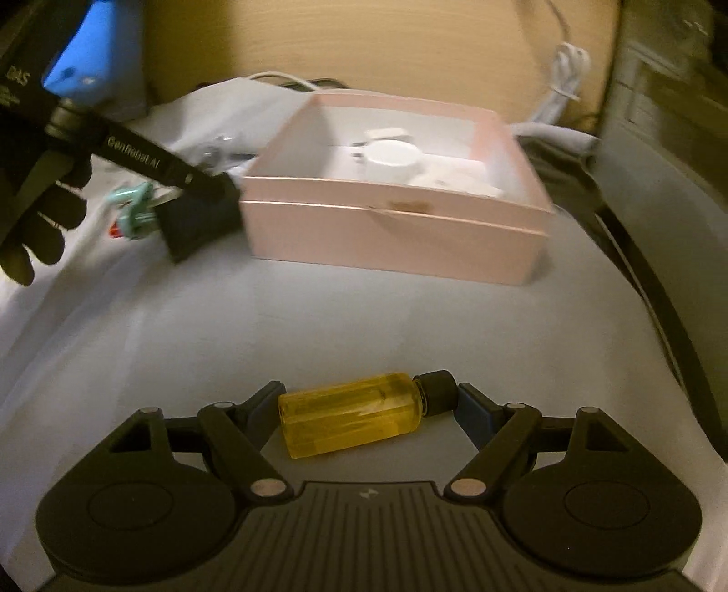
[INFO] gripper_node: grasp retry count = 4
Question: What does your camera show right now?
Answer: A small bottle of yellow liquid with a black cap lies on its side at my gripper's fingers, with an open box behind it on a table covered in pale cloth.

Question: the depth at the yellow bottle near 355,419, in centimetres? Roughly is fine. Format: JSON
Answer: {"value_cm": 12}

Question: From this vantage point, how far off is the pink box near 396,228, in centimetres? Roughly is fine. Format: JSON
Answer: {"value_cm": 20}

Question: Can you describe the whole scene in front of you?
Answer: My black gripper is at the bottom of the view, with a bottle of yellow liquid lying between its fingers above a pale cloth. Behind it is an open pink box with white items inside, and another black robot arm reaches in from the left near a dark block and a small green object. A wooden surface and some bundled cable are in the background.

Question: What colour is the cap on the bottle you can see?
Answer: Black.

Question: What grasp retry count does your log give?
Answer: The log gives a grasp retry count of 4.

